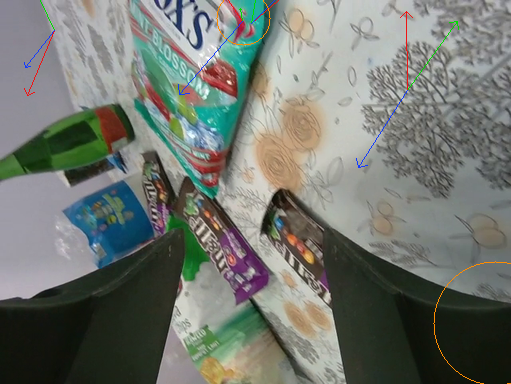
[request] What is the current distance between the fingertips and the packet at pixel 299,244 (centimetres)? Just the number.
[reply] 6.0
